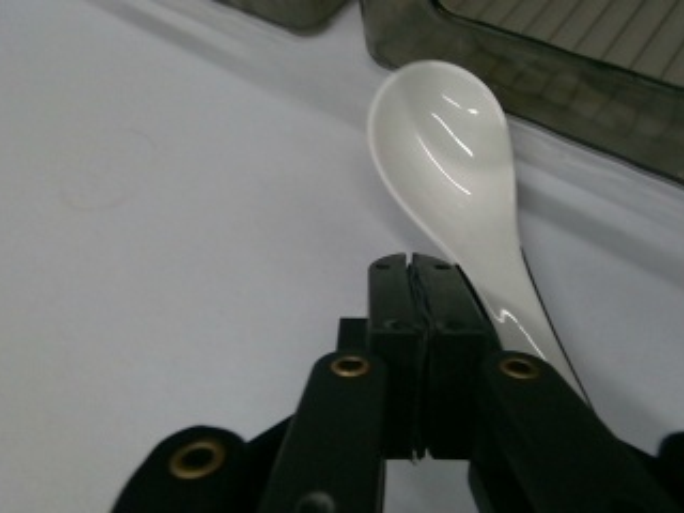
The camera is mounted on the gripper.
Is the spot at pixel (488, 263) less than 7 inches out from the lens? Yes.
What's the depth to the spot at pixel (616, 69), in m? 0.119 meters.
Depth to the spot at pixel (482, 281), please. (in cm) 10.6 centimeters.
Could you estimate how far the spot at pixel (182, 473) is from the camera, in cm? 5.3 centimeters.
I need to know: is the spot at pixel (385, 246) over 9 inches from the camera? No.
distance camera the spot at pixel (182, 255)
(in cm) 15.7 centimeters.
